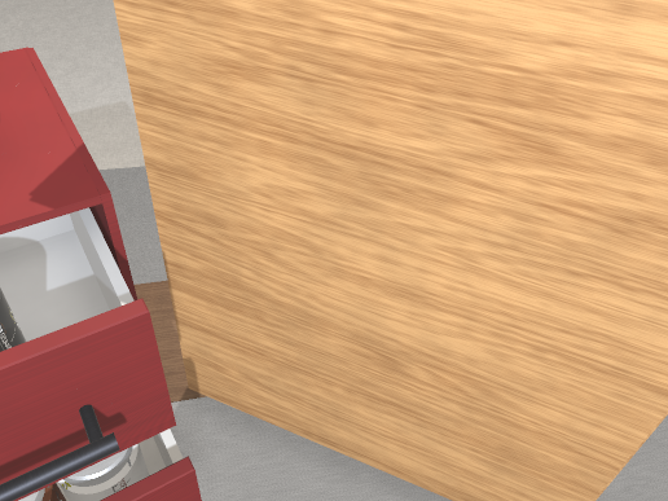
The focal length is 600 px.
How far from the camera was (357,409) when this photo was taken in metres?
0.66

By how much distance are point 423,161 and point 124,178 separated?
0.81m

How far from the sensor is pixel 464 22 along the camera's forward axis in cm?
34.3

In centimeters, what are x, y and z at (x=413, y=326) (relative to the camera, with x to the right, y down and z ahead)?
(7.0, 6.7, 53.3)

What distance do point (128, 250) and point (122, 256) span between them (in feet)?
1.78

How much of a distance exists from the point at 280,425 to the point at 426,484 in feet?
0.61

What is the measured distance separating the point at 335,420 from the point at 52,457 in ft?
1.19

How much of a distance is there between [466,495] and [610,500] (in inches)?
6.99

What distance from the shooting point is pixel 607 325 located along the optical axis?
0.45 metres

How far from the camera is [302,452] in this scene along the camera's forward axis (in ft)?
2.41

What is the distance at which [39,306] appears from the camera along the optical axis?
50.3 cm

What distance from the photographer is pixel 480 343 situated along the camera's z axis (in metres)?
0.51

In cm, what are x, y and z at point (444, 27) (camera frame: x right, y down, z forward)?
(6.5, -13.0, 34.9)

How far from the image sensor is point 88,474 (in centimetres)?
44.9

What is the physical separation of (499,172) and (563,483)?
0.36 m

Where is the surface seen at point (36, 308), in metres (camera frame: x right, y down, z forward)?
(-0.250, 0.049, 0.500)

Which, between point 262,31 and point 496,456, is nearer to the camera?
point 262,31

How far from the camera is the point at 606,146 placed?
0.36 meters

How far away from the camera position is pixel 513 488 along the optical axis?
639mm
